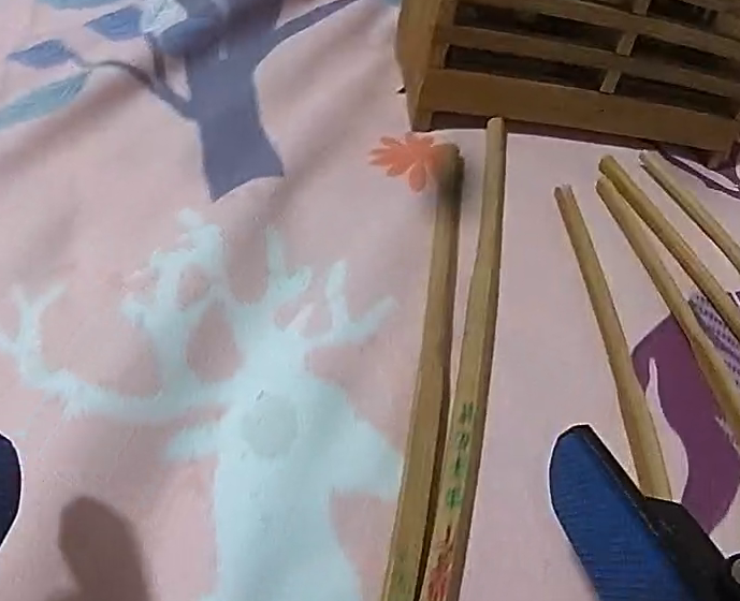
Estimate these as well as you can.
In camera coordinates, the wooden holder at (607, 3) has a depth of 19.5cm.
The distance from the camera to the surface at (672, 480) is 16.0cm.
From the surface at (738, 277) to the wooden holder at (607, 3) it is 10.5cm.
